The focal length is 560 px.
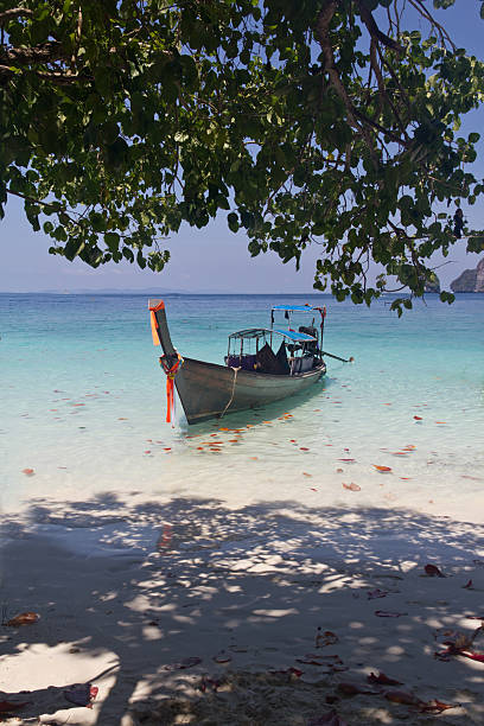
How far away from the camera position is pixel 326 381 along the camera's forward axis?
2338 cm

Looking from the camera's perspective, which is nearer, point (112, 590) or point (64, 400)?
point (112, 590)

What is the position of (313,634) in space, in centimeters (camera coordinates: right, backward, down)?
(57, -445, 214)

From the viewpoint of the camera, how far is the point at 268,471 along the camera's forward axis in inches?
422

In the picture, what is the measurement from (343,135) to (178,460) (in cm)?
866

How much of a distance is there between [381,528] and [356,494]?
176 cm

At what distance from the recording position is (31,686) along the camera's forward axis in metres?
3.66

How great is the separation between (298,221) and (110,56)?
2.70 meters

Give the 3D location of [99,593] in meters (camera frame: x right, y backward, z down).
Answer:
(-1.37, -5.39, 2.21)

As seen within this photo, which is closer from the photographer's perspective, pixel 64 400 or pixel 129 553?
pixel 129 553

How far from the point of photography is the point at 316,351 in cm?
2159

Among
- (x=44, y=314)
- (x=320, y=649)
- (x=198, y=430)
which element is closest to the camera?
(x=320, y=649)

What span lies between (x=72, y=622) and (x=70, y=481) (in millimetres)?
5657

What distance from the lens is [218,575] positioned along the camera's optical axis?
19.4ft

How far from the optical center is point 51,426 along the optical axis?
47.2ft

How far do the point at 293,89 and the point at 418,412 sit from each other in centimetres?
1442

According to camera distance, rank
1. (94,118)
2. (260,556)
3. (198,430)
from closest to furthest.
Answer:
(94,118) < (260,556) < (198,430)

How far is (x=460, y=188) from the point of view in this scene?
480cm

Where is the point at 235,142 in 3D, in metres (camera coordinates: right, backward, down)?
(-0.05, -4.47, -1.75)

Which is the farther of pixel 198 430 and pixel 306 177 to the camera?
pixel 198 430

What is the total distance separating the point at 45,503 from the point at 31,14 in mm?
7020

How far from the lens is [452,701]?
334cm

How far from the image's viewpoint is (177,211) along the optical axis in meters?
6.62
